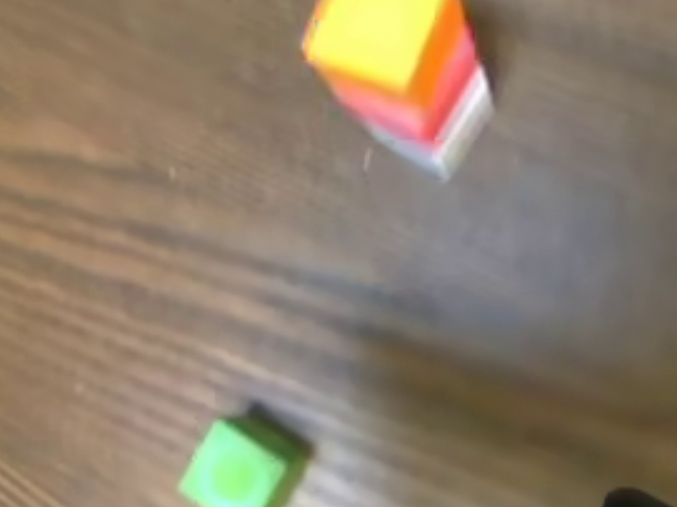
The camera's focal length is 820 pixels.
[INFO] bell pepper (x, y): no bell pepper in this image
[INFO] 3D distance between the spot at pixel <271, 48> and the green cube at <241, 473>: 13.9 centimeters
